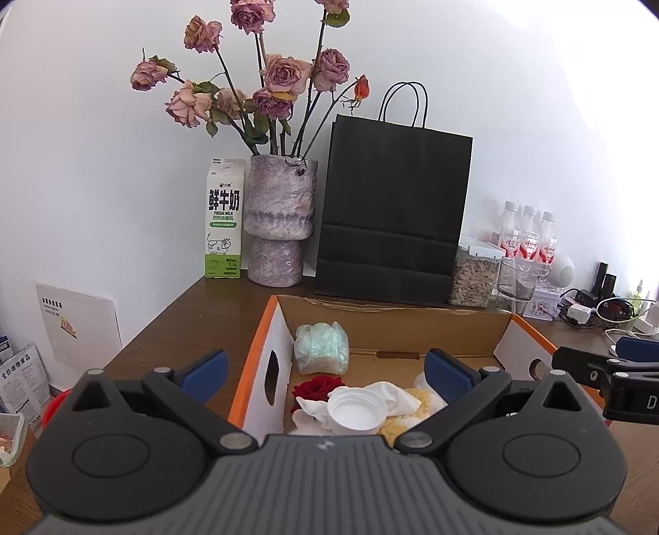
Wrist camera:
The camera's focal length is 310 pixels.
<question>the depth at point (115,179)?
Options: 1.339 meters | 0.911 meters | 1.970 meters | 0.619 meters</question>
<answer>0.619 meters</answer>
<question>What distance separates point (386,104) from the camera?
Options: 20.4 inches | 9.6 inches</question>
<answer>20.4 inches</answer>
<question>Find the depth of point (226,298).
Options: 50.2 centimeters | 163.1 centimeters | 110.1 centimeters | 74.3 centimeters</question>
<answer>50.2 centimeters</answer>
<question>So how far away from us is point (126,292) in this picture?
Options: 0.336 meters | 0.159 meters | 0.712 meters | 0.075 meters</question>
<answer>0.712 meters</answer>
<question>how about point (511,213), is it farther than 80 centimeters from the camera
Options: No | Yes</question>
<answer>No</answer>
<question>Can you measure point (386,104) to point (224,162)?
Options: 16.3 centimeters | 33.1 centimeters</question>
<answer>33.1 centimeters</answer>
